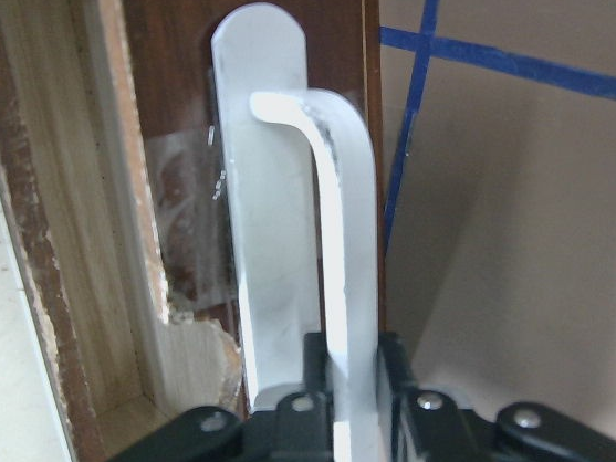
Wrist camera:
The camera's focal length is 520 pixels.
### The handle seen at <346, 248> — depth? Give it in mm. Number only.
126

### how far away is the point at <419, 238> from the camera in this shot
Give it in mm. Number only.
313

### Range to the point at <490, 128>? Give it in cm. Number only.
26.1

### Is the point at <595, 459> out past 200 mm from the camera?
No.

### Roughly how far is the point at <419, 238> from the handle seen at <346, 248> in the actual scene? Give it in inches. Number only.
7.7

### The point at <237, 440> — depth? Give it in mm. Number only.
105

